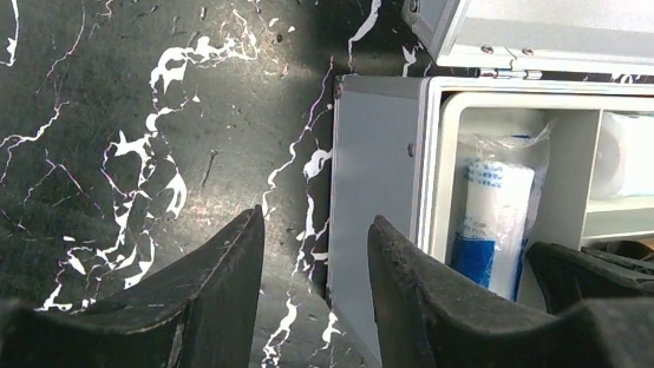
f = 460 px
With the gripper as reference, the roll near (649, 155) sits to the right.
